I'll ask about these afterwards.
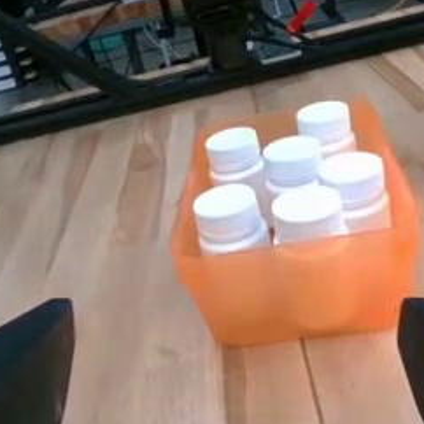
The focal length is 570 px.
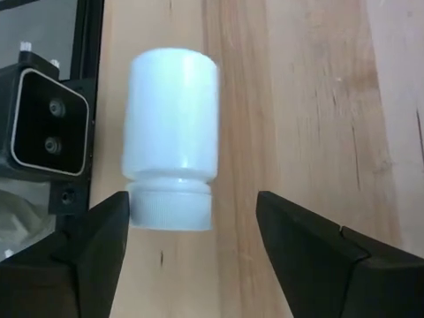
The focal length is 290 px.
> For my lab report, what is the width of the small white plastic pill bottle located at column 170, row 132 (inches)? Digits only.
1.5
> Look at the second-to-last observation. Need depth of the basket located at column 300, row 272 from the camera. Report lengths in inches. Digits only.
11.0
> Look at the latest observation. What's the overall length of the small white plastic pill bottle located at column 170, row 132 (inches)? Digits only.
2.8
